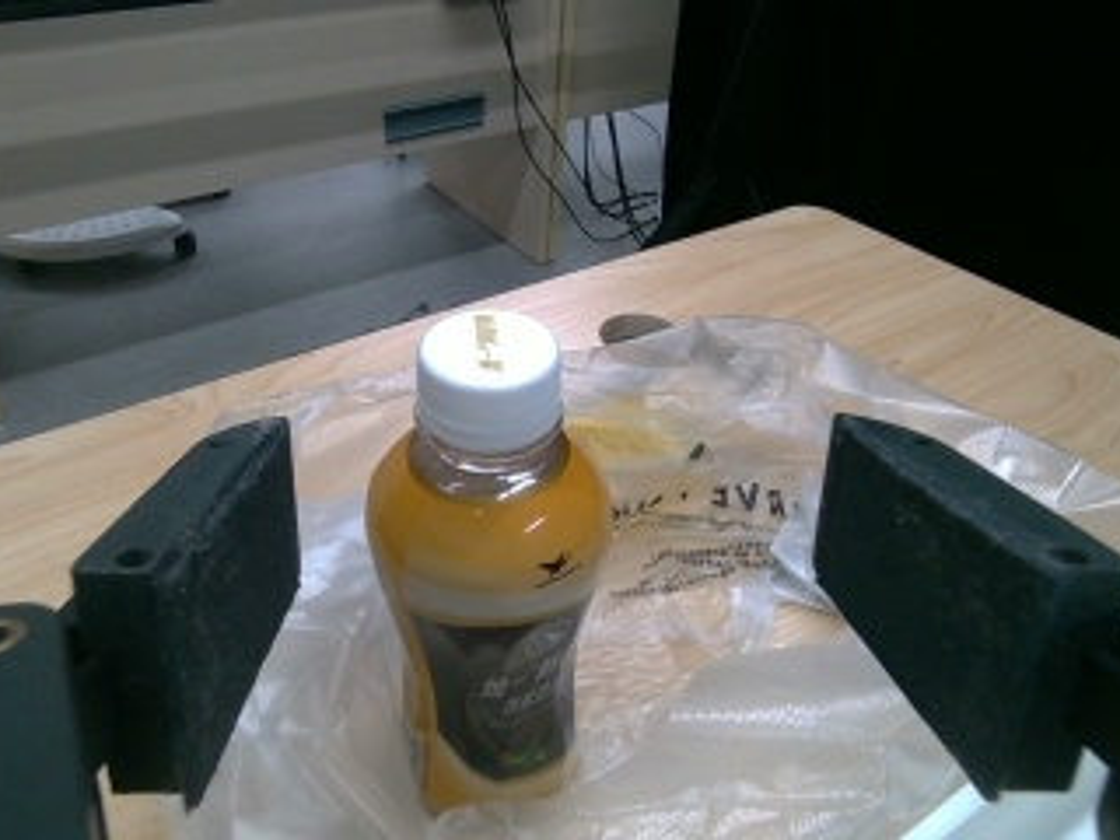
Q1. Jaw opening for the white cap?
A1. approximately 28 mm

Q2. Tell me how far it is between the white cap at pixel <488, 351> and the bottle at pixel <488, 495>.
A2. approximately 30 mm

